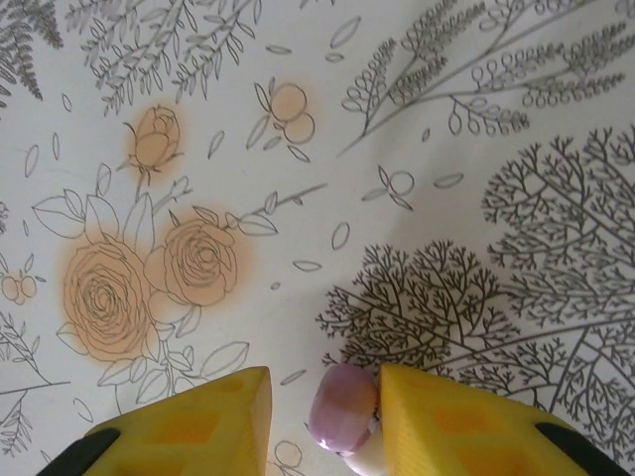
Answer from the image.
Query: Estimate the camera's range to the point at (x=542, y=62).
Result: 8 cm or so.
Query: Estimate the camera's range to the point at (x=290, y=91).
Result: 10 cm or so.
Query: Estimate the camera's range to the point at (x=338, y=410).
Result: 9 cm or so.
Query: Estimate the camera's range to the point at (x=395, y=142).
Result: 9 cm or so.
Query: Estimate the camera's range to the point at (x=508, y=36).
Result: 8 cm or so.
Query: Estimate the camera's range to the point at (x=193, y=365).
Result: 12 cm or so.
